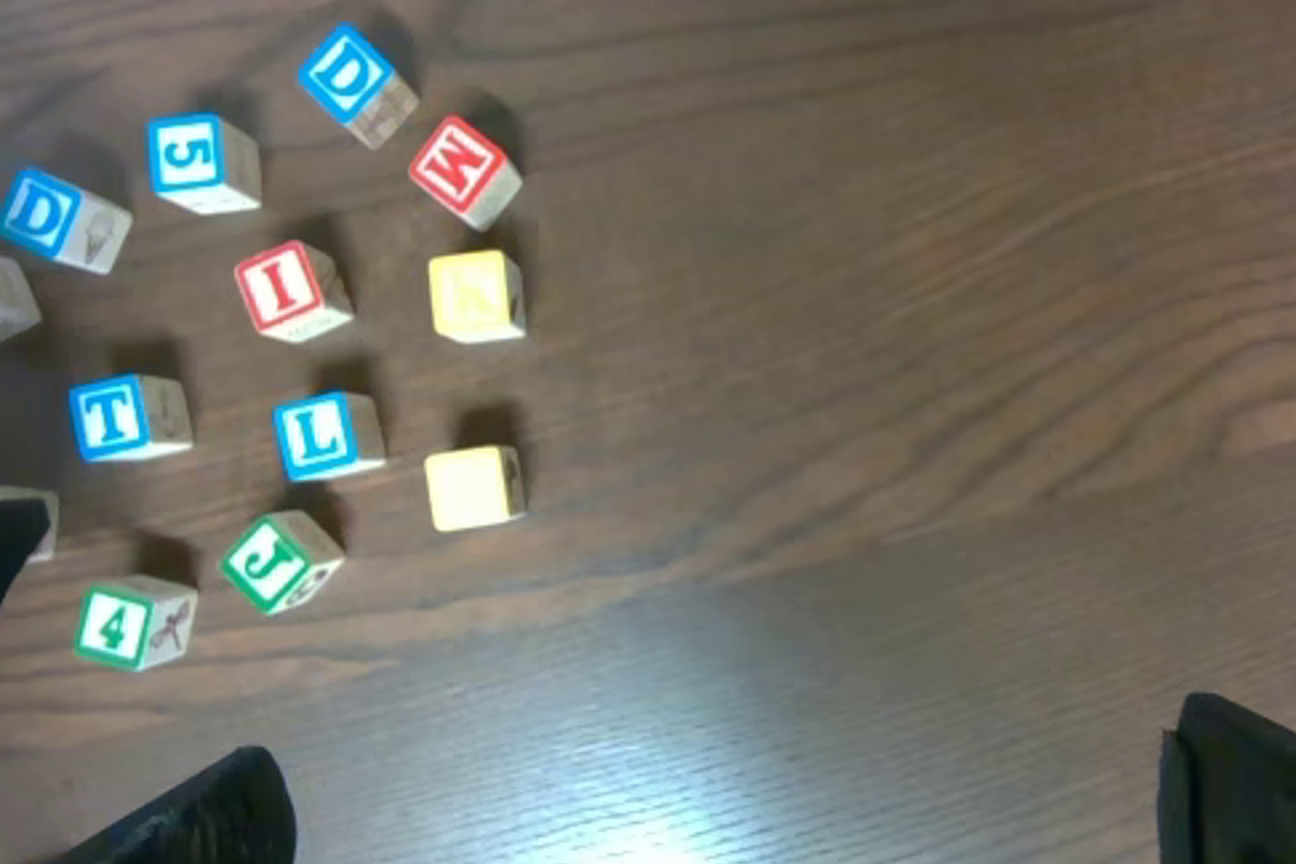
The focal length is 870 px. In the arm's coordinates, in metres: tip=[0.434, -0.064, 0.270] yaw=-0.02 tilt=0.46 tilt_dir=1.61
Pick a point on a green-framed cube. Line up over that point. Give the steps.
Green-framed cube: at (286, 558)
Spot straight below the gripper: (724, 578)
Offset right in the image: about -0.178 m
Offset up in the image: about 0.008 m
Image right, in the arm's axes = (cos(yaw), sin(yaw)) = (cos(-0.02), sin(-0.02)) = (1.000, -0.020)
Image up, in the arm's axes = (-sin(yaw), cos(yaw)) = (0.020, 1.000)
Move = offset right * image right + offset up * image up = -0.178 * (1.000, -0.020) + 0.008 * (0.020, 1.000) = (-0.178, 0.012) m
New position = tip + move = (0.434, -0.064) + (-0.178, 0.012) = (0.256, -0.052) m
Distance to move = sqrt((-0.178)^2 + 0.012^2) = 0.178 m
Lined up already (within 0.02 m)? 0.178 >= 0.02, so no
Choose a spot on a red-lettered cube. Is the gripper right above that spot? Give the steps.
Red-lettered cube: at (286, 278)
Spot straight below the gripper: (724, 578)
Offset right in the image: about -0.177 m
Offset up in the image: about 0.122 m
Image right, in the arm's axes = (cos(yaw), sin(yaw)) = (cos(-0.02), sin(-0.02)) = (1.000, -0.020)
Image up, in the arm's axes = (-sin(yaw), cos(yaw)) = (0.020, 1.000)
Move = offset right * image right + offset up * image up = -0.177 * (1.000, -0.020) + 0.122 * (0.020, 1.000) = (-0.175, 0.126) m
New position = tip + move = (0.434, -0.064) + (-0.175, 0.126) = (0.259, 0.062) m
Distance to move = sqrt((-0.175)^2 + 0.126^2) = 0.216 m
Lined up (within 0.02 m)? 0.216 >= 0.02, so no
